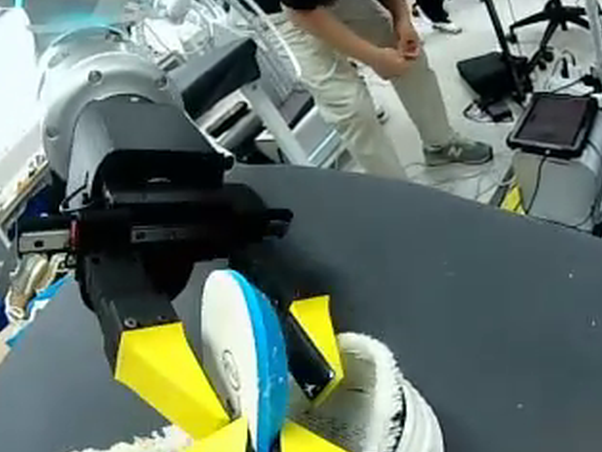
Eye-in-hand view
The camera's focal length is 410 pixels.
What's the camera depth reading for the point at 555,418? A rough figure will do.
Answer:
It's roughly 13 cm from the lens.
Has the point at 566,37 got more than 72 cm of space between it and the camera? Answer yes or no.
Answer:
Yes
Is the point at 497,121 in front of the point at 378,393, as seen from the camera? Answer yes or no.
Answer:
No
